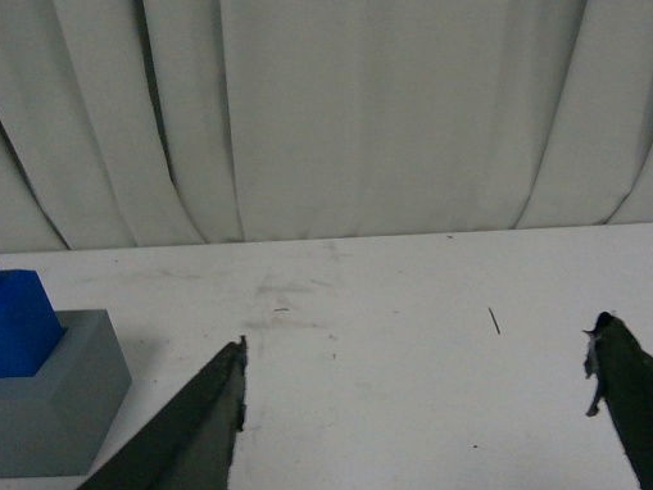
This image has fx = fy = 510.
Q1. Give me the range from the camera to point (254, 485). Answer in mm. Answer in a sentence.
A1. From the lens, point (254, 485) is about 358 mm away.

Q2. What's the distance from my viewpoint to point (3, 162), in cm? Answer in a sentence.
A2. The estimated depth of point (3, 162) from the camera is 53.6 cm.

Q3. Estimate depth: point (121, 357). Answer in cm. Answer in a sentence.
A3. In this image, the depth of point (121, 357) is roughly 42.8 cm.

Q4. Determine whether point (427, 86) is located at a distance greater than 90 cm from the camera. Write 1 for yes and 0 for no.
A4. 0

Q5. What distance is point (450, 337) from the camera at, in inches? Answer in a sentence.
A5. Along the camera's viewing axis, point (450, 337) is 18.7 in out.

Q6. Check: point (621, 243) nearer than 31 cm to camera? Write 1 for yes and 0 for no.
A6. 0

